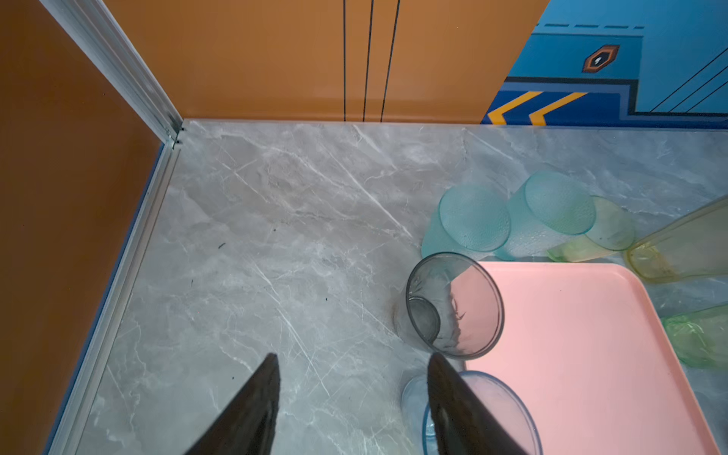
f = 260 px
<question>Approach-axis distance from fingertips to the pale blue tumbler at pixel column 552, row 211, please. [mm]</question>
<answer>Around 197 mm to go.</answer>
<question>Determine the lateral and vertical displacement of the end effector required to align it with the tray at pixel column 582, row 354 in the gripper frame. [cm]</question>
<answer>The alignment correction needed for the tray at pixel column 582, row 354 in the end effector's frame is 29.0 cm right and 20.0 cm down.</answer>
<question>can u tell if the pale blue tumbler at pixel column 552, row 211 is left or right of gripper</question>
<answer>Right, that's it.</answer>
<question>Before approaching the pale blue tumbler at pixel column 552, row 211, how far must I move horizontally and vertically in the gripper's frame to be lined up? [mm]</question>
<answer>The gripper should go 219 mm right and 29 mm down.</answer>
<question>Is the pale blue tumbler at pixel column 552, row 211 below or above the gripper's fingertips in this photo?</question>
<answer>In the photo, the pale blue tumbler at pixel column 552, row 211 is above the gripper's fingertips.</answer>
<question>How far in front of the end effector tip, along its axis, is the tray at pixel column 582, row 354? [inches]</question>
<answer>Looks like 6.2 in.</answer>
